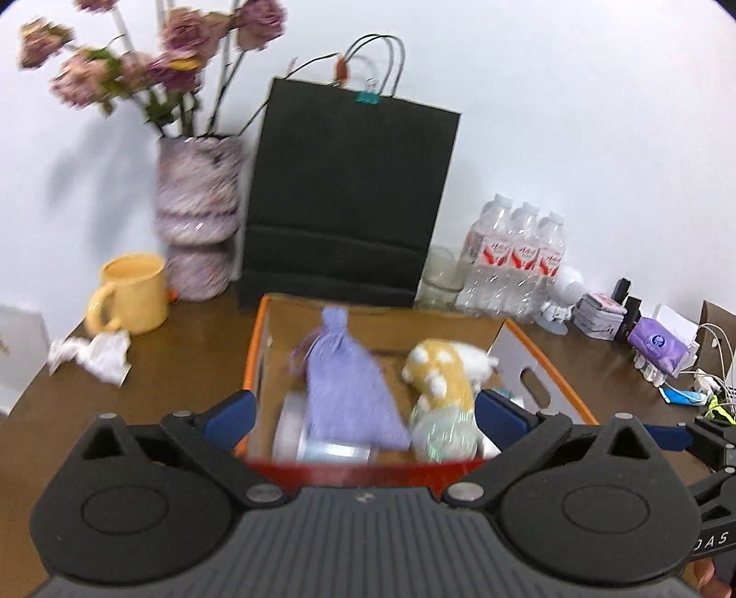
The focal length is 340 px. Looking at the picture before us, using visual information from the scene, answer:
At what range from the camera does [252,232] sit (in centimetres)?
43.1

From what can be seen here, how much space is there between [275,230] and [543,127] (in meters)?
0.500

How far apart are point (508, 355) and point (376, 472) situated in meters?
0.299

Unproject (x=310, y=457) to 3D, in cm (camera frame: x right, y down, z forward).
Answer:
(-4.0, 10.7, 22.9)

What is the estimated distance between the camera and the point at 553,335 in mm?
619

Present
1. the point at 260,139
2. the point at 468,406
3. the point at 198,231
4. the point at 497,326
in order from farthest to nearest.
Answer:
1. the point at 497,326
2. the point at 198,231
3. the point at 260,139
4. the point at 468,406

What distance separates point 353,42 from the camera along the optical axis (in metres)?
0.414

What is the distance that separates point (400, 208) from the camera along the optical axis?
17.44 inches

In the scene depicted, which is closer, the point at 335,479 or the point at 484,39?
the point at 335,479

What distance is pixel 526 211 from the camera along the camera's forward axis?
0.551 meters

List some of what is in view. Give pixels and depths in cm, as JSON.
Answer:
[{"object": "yellow mug", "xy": [131, 299], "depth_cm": 35.4}, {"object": "iridescent plastic wad", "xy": [442, 428], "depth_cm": 27.2}, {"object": "orange-edged cardboard box", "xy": [548, 368], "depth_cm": 36.7}, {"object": "black paper bag", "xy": [350, 198], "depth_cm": 43.3}, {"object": "yellow-and-white plush toy", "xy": [442, 373], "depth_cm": 35.1}, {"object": "purple cloth pouch", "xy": [345, 382], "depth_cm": 27.5}]

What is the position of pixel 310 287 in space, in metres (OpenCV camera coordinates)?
(-0.078, -0.029, 0.479)

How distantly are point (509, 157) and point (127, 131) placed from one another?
67.3cm

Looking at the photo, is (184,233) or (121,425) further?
(184,233)

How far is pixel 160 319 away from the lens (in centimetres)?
40.1

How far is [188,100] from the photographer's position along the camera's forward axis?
0.324 m

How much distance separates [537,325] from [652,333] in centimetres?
26.4

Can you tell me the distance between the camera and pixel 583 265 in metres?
0.653
